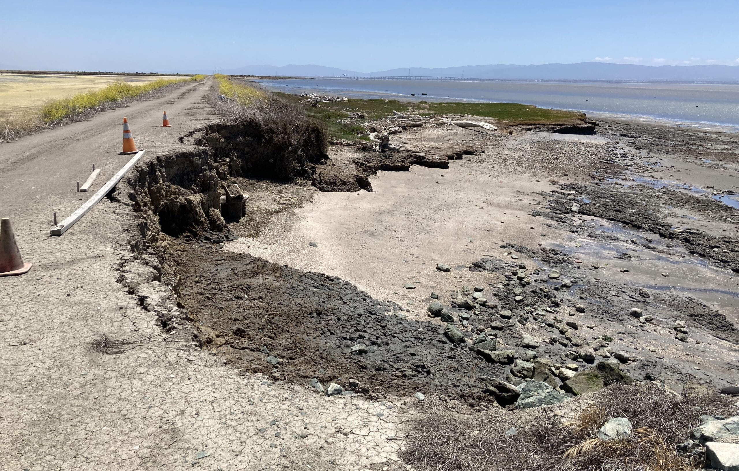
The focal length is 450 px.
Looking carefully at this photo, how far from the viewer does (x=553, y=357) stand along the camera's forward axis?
7.43m

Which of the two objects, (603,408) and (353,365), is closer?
(603,408)

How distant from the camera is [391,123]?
35688 mm

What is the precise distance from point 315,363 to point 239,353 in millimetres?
959

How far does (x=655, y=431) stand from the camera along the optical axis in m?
3.71

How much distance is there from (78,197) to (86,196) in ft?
0.40

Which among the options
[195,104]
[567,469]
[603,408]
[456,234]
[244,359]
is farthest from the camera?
[195,104]

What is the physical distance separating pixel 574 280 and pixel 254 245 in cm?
768

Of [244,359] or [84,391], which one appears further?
[244,359]

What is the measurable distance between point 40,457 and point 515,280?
30.2 ft

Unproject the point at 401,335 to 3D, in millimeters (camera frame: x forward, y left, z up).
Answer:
(7305, -508, -1601)

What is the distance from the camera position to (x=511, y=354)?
691 cm

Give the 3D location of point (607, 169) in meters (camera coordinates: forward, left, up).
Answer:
(24.38, -12.77, 3.53)

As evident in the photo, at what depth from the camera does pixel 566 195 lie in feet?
61.9

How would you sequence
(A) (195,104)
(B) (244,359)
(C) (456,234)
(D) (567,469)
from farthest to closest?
(A) (195,104)
(C) (456,234)
(B) (244,359)
(D) (567,469)

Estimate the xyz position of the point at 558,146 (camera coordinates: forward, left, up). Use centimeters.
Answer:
(3052, -1269, 599)

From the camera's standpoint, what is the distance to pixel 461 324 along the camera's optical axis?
8234 mm

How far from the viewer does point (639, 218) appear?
621 inches

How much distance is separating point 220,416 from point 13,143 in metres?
12.6

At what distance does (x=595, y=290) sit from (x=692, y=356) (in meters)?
2.62

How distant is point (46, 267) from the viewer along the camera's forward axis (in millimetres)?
5613

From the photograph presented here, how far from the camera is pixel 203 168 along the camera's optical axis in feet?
38.9

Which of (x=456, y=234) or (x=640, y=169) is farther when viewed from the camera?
(x=640, y=169)
